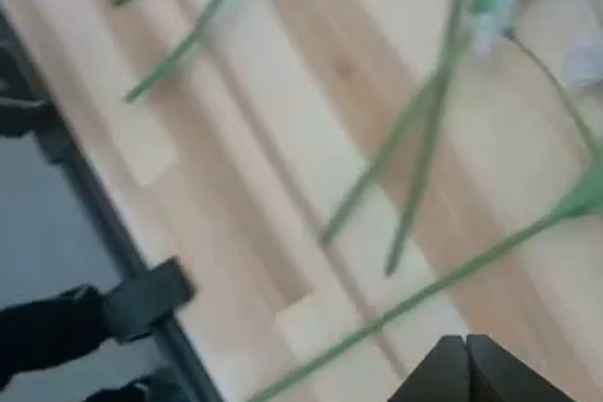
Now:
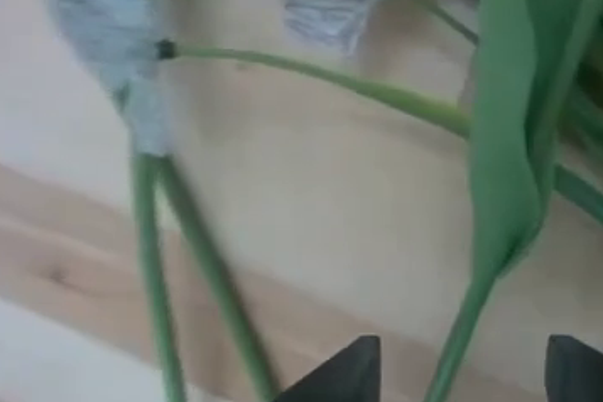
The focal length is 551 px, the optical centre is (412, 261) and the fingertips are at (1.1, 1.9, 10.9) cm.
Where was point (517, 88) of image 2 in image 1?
out of view
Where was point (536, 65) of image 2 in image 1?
out of view
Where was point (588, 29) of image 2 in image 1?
out of view
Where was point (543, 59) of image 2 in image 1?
out of view
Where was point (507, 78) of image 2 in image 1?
out of view
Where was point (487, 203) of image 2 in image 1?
[579, 190]
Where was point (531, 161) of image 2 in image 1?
out of view
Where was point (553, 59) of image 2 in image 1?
out of view
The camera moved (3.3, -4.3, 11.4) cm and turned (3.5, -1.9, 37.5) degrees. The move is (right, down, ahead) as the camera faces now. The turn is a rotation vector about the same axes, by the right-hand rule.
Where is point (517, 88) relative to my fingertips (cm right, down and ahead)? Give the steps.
In image 1: out of view, so can't triangulate
Depth by eye ≈ 9.3 cm
Right of the camera = (x − centre x) × depth ÷ focal length = (517 − 412) × 9.3 ÷ 551 = 1.8 cm
Down from the camera = (y − centre y) × depth ÷ focal length = (88 − 261) × 9.3 ÷ 551 = -2.9 cm
Offset = (right, down, depth) − fingertips = (1.8, -2.9, 9.3) − (1.1, 1.9, 10.9) = (0.7, -4.8, -1.6) cm
Between the fingers? no
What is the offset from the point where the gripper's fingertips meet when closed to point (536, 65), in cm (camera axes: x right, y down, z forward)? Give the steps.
In image 1: out of view, so can't triangulate
Depth by eye ≈ 9.8 cm
Right of the camera = (x − centre x) × depth ÷ focal length = (536 − 412) × 9.8 ÷ 551 = 2.2 cm
Down from the camera = (y − centre y) × depth ÷ focal length = (65 − 261) × 9.8 ÷ 551 = -3.5 cm
Offset = (right, down, depth) − fingertips = (2.2, -3.5, 9.8) − (1.1, 1.9, 10.9) = (1.1, -5.4, -1.1) cm
Between the fingers? no
